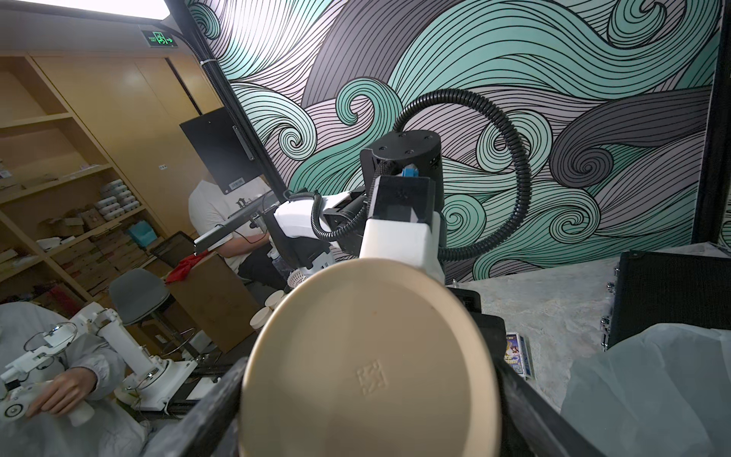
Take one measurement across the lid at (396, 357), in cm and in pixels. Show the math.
True span: about 7.8 cm
Opposite edges: (250, 357), (489, 357)
Span in the image = 489 - 250 = 239 px
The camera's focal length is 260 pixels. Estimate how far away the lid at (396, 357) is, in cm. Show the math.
Distance from the camera = focal length * true span / span in the image = 260 * 7.8 / 239 = 8.5 cm
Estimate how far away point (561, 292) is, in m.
0.640
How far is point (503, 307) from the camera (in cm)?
67.0
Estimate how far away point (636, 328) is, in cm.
45.5
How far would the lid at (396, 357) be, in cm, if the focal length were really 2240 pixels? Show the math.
Distance from the camera = focal length * true span / span in the image = 2240 * 7.8 / 239 = 73.1 cm
